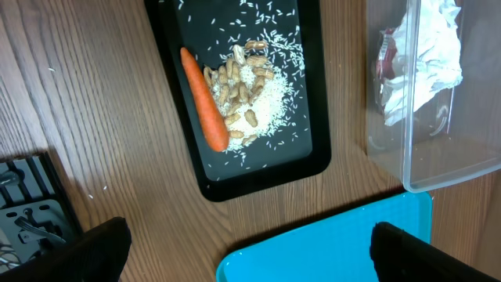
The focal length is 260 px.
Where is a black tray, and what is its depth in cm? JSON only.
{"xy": [230, 178], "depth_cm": 37.9}
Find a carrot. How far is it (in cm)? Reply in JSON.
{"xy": [214, 129], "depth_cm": 32.4}
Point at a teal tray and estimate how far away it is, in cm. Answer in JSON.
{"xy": [318, 253], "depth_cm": 46.6}
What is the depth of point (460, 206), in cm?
51.3
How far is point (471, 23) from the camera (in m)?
0.372
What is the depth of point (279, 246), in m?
0.438
